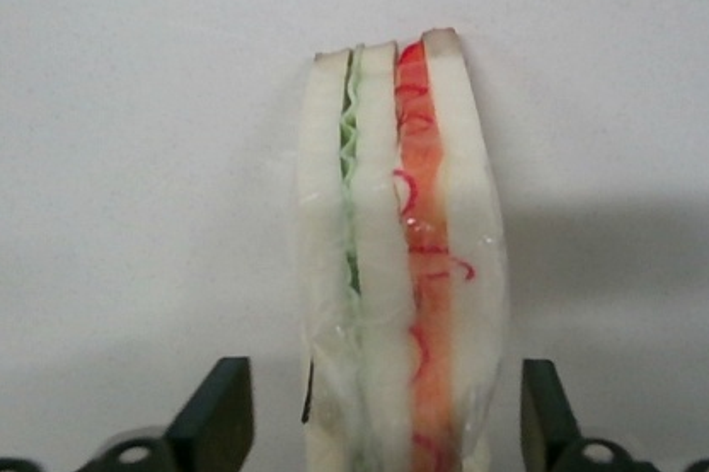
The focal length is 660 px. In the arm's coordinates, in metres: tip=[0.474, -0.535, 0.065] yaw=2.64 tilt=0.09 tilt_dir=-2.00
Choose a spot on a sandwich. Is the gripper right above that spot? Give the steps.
Sandwich: pixel (399, 300)
Going straight down, the gripper lands at: (390, 384)
Offset right in the picture ≈ 0.003 m
Offset up in the picture ≈ 0.023 m
Picture right, in the arm's axes = (cos(yaw), sin(yaw)) = (cos(2.64), sin(2.64)) = (-0.877, 0.481)
Picture up, in the arm's axes = (-sin(yaw), cos(yaw)) = (-0.481, -0.877)
Move = offset right * picture right + offset up * picture up = 0.003 * (-0.877, 0.481) + 0.023 * (-0.481, -0.877) = (-0.014, -0.019) m
New position = tip + move = (0.474, -0.535) + (-0.014, -0.019) = (0.460, -0.554) m
Distance to move = sqrt((-0.014)^2 + (-0.019)^2) = 0.024 m
Lined up (within 0.02 m)? 0.024 >= 0.02, so no
